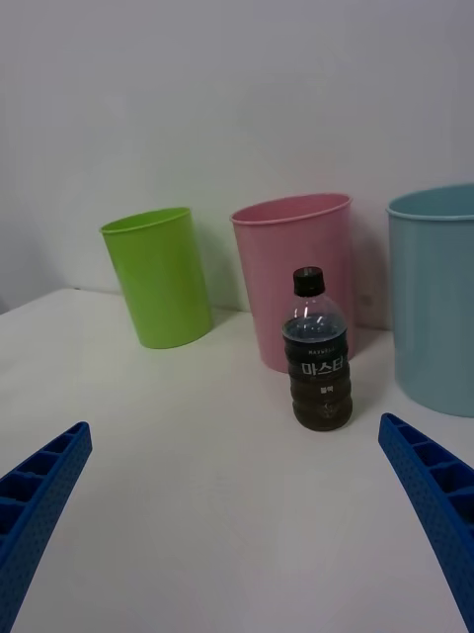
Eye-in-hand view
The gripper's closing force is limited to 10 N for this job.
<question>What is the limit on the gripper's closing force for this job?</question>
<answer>The closing force is limited to 10 N.</answer>
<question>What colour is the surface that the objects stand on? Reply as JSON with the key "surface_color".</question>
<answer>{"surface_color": "white"}</answer>
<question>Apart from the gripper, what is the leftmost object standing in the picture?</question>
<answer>It is a lime green bin.</answer>
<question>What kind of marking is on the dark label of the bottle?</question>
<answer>The label has white Korean lettering on it.</answer>
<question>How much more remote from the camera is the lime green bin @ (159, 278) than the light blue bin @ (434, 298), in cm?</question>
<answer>26.4</answer>
